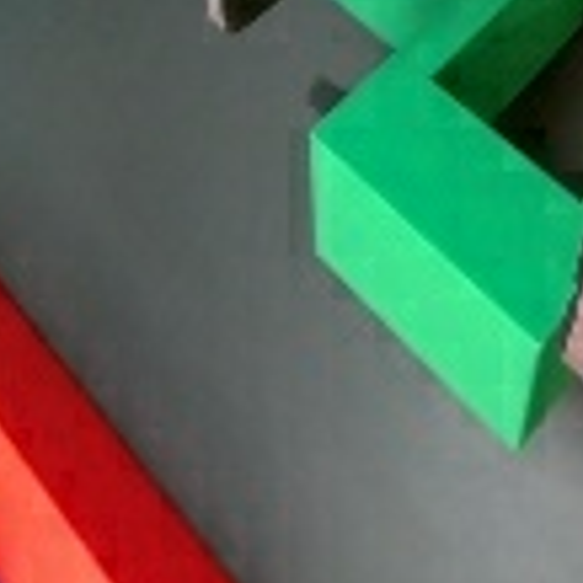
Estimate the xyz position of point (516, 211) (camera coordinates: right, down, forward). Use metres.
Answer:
(0.045, -0.012, 0.166)

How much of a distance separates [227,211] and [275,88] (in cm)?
3.7

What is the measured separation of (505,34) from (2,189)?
23.8 cm

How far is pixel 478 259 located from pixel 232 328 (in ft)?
0.495

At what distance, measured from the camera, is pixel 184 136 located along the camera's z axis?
1.044ft

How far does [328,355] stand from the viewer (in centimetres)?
28.0

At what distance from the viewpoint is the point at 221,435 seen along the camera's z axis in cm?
29.9

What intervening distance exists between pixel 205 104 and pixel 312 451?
0.106m

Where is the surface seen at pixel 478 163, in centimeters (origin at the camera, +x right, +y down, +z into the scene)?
(3.9, -2.0, 17.3)

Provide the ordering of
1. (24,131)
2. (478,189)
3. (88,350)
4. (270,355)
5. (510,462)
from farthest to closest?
1. (24,131)
2. (88,350)
3. (270,355)
4. (510,462)
5. (478,189)

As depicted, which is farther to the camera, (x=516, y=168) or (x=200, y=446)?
(x=200, y=446)

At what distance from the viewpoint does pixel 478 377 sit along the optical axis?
0.172 metres

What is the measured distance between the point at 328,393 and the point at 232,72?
3.82 inches

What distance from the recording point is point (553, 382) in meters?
0.168

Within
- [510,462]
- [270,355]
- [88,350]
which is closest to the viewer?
[510,462]

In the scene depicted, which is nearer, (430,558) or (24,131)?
(430,558)

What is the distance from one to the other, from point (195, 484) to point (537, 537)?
0.123m

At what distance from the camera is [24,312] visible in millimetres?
353

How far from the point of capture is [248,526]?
0.290 metres

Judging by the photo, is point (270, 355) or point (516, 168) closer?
point (516, 168)

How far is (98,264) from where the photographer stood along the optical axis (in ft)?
1.099

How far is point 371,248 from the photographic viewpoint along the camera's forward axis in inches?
7.17

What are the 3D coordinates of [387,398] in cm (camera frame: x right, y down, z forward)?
(3.1, 2.6, 26.8)
